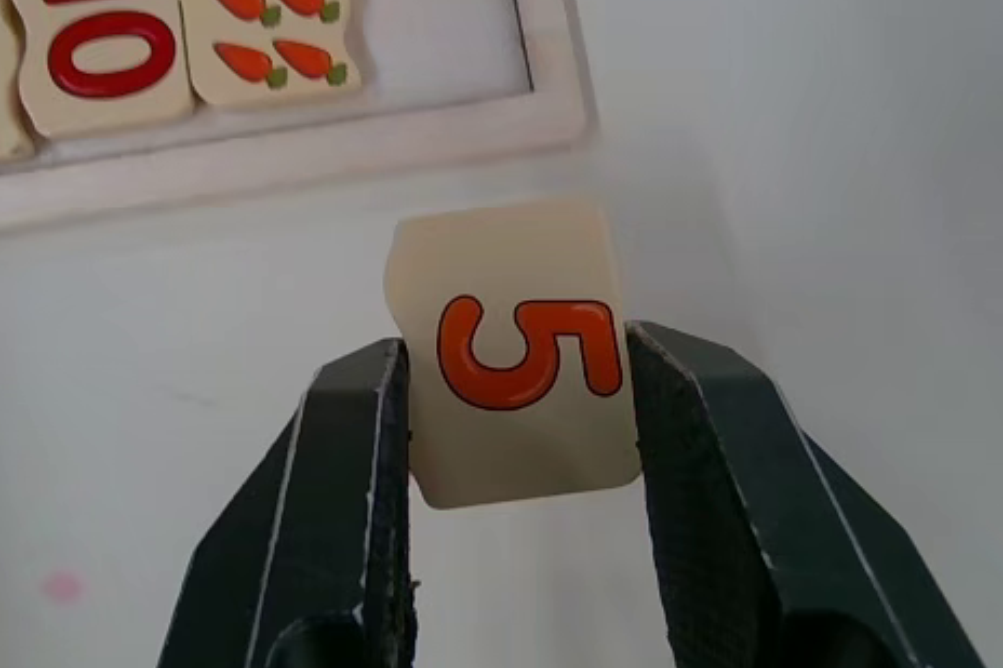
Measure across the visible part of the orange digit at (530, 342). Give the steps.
True size ≈ 1.2 cm
Edges: (530, 301), (530, 405)
Apparent size = 405 − 301 = 104 px
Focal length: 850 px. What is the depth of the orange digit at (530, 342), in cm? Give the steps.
Depth = focal length × true size ÷ apparent size = 850 × 1.2 ÷ 104 = 9.8 cm
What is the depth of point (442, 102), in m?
0.145
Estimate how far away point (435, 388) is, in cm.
9.8
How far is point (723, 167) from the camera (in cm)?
14.5
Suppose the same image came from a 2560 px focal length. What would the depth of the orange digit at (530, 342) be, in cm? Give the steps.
Depth = focal length × true size ÷ apparent size = 2560 × 1.2 ÷ 104 = 29.5 cm
